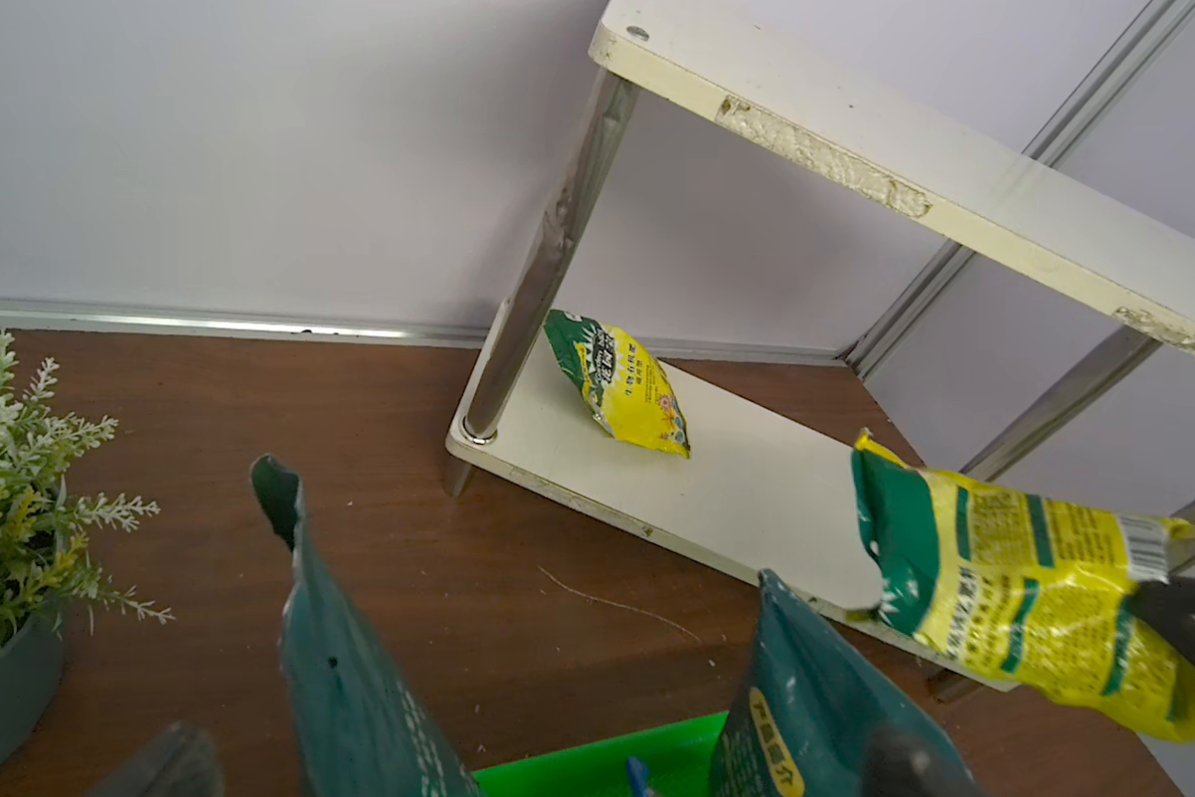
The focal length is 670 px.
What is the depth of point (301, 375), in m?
0.570
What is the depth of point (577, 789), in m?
0.340
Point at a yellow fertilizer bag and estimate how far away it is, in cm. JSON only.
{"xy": [1008, 569], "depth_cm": 30.4}
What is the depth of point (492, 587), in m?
0.495
